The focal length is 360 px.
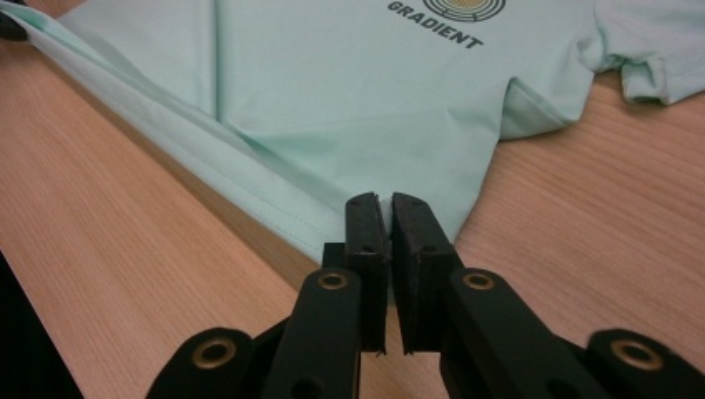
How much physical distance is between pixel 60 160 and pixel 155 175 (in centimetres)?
6.7

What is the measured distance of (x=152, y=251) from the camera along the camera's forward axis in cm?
17.3

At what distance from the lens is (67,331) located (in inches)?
6.34

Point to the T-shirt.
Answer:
[350,100]

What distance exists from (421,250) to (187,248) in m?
0.133

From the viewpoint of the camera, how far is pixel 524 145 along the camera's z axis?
17.2 cm

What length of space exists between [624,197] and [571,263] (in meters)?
0.040

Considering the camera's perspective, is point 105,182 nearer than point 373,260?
No

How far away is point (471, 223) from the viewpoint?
159 mm

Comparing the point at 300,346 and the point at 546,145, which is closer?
the point at 300,346

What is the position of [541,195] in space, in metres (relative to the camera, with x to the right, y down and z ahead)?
(0.084, -0.002, 0.160)

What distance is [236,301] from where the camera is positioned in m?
0.156

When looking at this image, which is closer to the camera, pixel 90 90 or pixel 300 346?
pixel 300 346

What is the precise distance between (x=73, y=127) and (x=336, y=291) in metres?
0.236

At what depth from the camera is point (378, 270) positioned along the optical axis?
0.077 meters

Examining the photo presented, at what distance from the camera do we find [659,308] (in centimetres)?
13.4

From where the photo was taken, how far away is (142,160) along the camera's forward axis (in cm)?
20.0

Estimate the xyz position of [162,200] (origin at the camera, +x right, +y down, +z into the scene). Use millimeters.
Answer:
(-98, 1, 185)
